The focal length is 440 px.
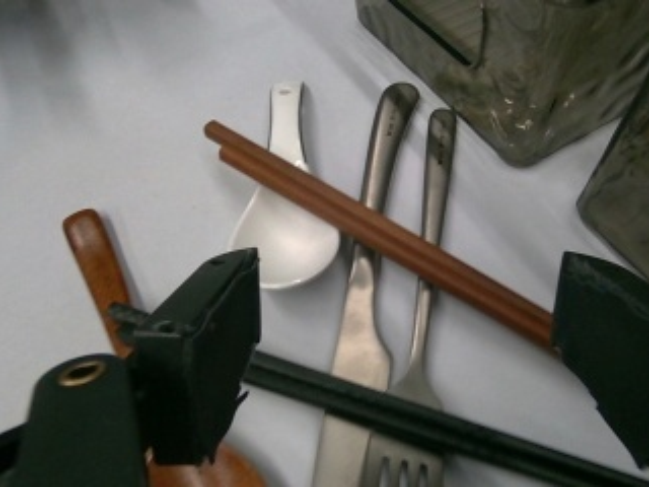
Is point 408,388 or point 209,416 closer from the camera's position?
point 209,416

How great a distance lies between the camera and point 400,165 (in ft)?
0.65

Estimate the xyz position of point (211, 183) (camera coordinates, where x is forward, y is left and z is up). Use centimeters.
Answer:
(21.3, 5.2, 2.8)

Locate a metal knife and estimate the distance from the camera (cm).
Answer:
(370, 305), 16.3 cm

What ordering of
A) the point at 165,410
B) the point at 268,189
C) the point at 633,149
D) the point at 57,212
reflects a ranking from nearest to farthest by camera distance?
the point at 165,410 < the point at 633,149 < the point at 268,189 < the point at 57,212

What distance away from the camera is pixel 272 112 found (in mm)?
214

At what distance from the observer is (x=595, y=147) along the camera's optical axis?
0.19 metres

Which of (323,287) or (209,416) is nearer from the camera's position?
(209,416)

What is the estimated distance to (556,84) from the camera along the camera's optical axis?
5.97 inches

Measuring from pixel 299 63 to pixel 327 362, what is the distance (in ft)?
0.57

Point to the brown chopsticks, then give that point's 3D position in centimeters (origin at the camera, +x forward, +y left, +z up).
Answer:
(370, 228), at (16.6, -1.7, 0.6)

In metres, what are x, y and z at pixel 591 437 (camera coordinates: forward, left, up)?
(0.128, -0.082, -0.060)

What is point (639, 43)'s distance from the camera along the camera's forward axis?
15.3 cm

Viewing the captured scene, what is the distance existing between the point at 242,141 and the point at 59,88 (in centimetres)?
15.5

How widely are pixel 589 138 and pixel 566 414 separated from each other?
124 mm

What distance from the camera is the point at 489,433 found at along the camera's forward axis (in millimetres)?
130

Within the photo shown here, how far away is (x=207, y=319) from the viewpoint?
0.07 meters

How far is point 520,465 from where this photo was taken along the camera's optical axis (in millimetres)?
125

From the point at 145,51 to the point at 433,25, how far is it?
7.25 inches
